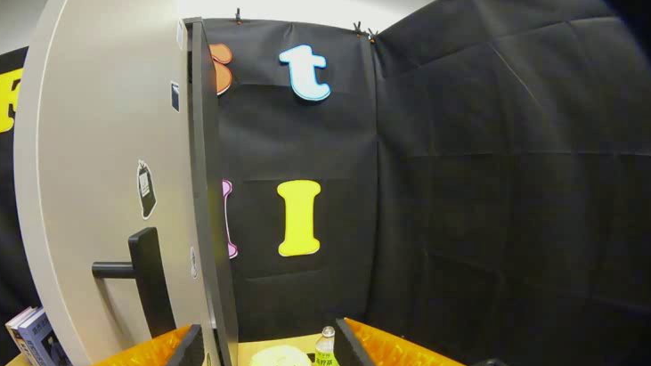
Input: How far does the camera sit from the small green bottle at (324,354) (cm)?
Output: Estimated at 57.2 centimeters.
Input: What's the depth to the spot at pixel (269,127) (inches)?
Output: 38.9 inches from the camera.
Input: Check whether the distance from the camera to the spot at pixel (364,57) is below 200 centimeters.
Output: Yes.
